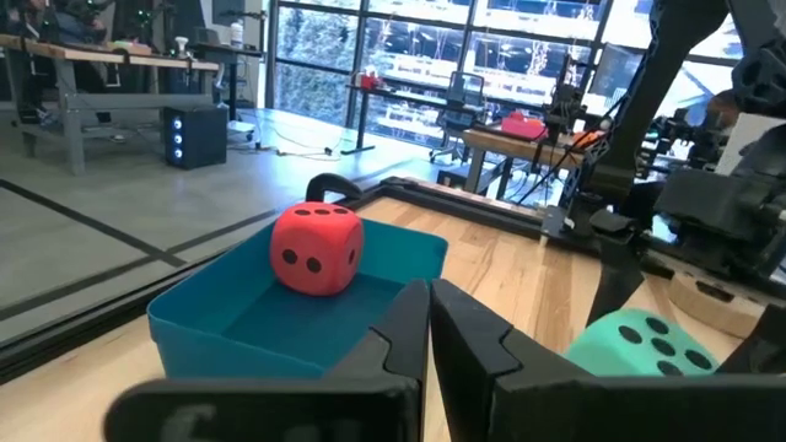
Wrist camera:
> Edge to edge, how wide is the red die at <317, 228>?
The real-world width of the red die at <317, 228> is close to 0.097 metres.
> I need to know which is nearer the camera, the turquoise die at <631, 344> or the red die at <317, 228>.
In this photo, of the turquoise die at <631, 344> and the red die at <317, 228>, the one closer to the camera is the turquoise die.
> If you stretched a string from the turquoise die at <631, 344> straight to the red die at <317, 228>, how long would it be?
The direct distance between the turquoise die at <631, 344> and the red die at <317, 228> works out to 0.285 metres.
